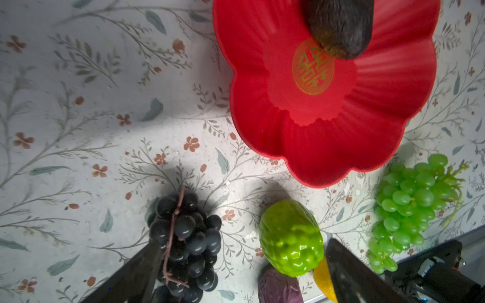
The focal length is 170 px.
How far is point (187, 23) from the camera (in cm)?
16.9
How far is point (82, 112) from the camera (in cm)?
16.1
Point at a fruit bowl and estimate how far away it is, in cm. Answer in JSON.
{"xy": [320, 111], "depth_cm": 22.3}
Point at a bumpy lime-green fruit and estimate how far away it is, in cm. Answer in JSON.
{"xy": [290, 236], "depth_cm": 17.3}
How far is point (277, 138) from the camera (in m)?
0.182
